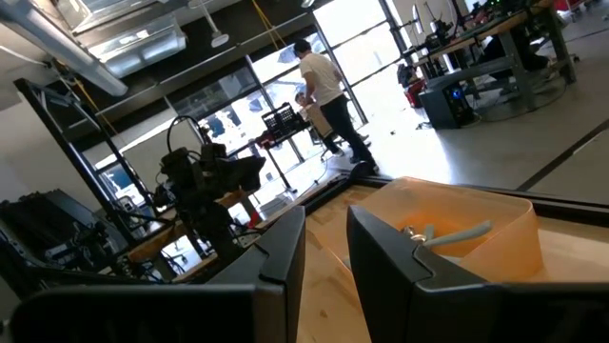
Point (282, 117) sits 4.51 m from the camera.
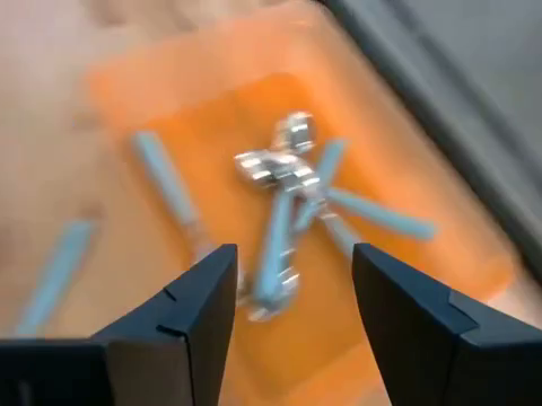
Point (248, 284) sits 0.26 m from the camera.
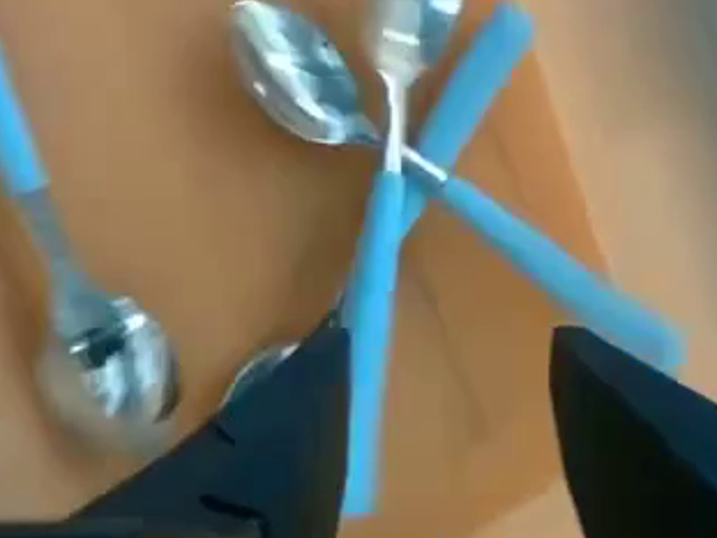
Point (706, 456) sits 0.07 m from the camera.
